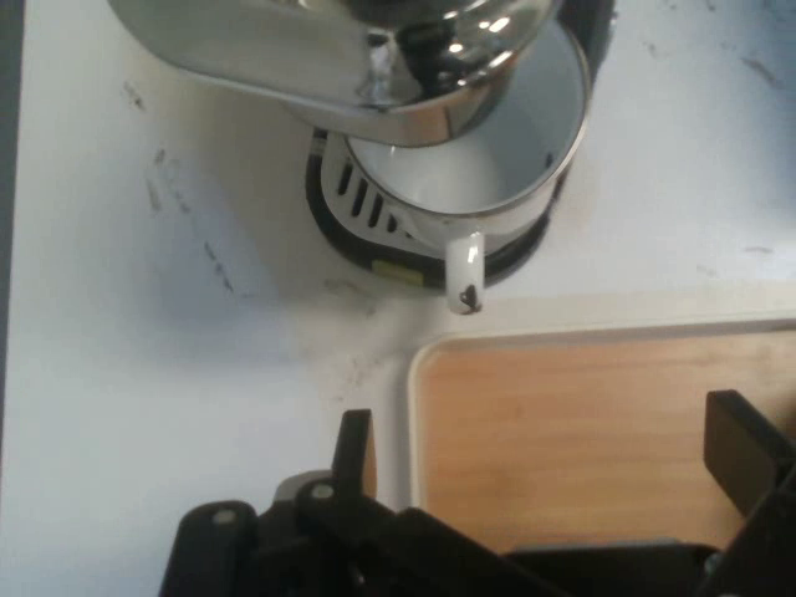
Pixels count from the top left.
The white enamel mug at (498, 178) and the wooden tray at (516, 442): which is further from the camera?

the wooden tray

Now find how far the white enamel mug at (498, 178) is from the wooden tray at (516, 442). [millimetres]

approx. 126 mm

